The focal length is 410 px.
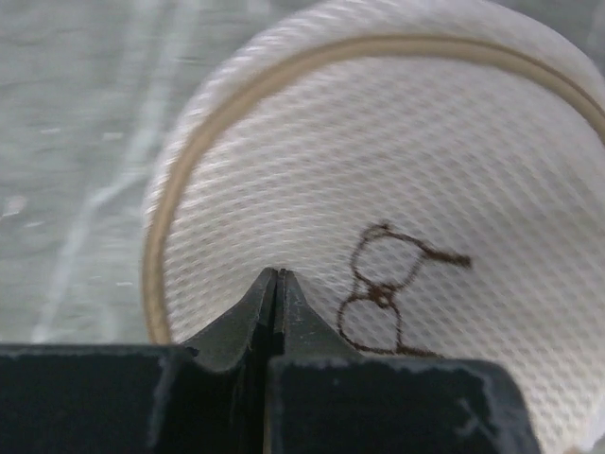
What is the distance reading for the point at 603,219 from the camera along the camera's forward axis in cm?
12.5

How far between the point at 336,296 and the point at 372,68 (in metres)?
0.075

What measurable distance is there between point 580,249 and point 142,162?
149 mm

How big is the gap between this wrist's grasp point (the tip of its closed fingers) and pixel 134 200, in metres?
0.061

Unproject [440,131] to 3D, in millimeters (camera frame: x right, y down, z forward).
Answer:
(43, -29, 127)

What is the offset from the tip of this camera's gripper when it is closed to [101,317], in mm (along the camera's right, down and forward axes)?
(-74, 19, 17)

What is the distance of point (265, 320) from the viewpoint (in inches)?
3.76

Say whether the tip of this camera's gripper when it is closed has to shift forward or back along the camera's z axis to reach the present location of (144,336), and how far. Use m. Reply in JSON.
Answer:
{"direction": "forward", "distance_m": 0.019}

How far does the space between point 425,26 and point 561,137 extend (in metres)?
0.052

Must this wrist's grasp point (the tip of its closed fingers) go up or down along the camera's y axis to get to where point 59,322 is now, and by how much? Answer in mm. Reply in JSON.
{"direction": "down", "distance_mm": 21}

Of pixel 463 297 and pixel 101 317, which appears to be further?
pixel 101 317

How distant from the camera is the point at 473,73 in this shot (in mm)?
122

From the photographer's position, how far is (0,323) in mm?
168

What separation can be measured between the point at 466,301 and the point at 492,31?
8.3 centimetres

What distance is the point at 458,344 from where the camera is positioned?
13.5 cm

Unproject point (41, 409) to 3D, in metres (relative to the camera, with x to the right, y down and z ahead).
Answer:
(-0.020, 0.014, 0.031)

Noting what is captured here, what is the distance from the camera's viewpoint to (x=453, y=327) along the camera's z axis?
136mm

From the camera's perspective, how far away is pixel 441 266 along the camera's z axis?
0.444 feet

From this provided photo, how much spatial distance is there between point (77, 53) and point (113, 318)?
0.101 m

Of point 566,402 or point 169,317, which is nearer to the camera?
point 566,402

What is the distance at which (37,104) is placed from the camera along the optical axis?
142mm

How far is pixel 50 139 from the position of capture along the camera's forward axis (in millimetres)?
145

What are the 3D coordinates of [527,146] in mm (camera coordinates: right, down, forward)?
(68, -24, 123)

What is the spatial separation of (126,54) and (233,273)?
84 mm
